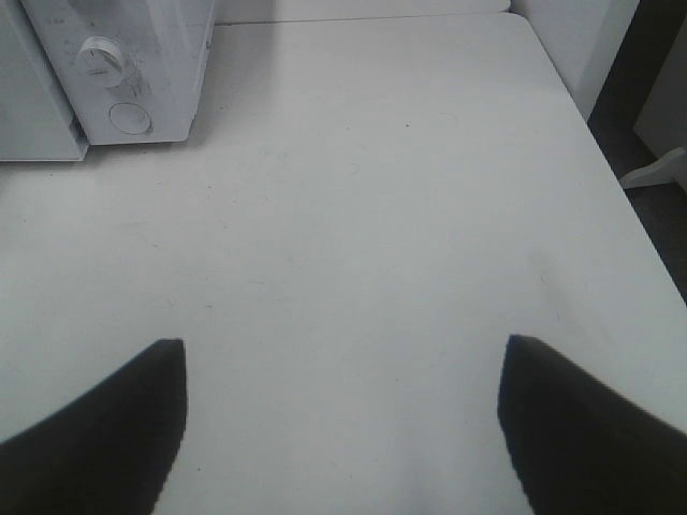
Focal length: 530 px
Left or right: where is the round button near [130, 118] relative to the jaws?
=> Left
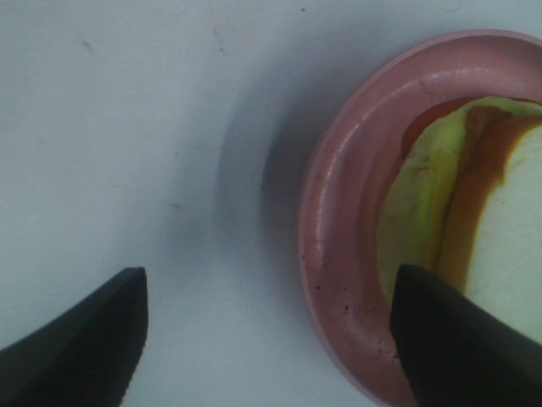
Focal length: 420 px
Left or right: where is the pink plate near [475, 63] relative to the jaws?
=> Right
